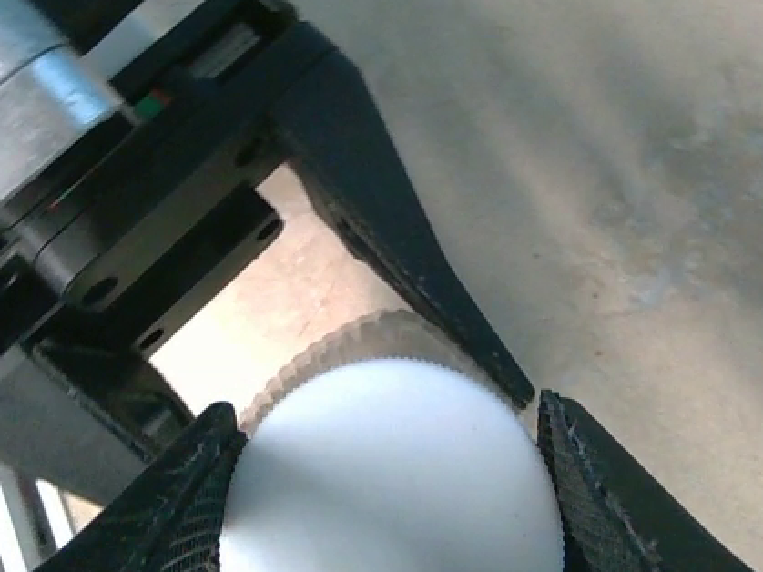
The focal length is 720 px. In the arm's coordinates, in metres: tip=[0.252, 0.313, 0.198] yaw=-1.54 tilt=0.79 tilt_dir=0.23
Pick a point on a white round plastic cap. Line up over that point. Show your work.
White round plastic cap: at (392, 507)
Spot straight below the gripper: (393, 437)
Offset right in the image ≈ 0.003 m
Offset up in the image ≈ -0.006 m
Image right, in the arm's axes = (cos(yaw), sin(yaw)) = (cos(-1.54), sin(-1.54)) = (0.031, -1.000)
Image up, in the arm's axes = (-sin(yaw), cos(yaw)) = (1.000, 0.031)
Move = offset right × image right + offset up × image up = 0.003 × (0.031, -1.000) + (-0.006) × (1.000, 0.031) = (-0.006, -0.003) m
Target = tip + move = (0.252, 0.313) + (-0.006, -0.003) = (0.246, 0.310) m
Length of the move = √((-0.006)² + (-0.003)²) = 0.007 m
Lined up to begin with (within 0.02 m)? 0.007 < 0.02, so yes
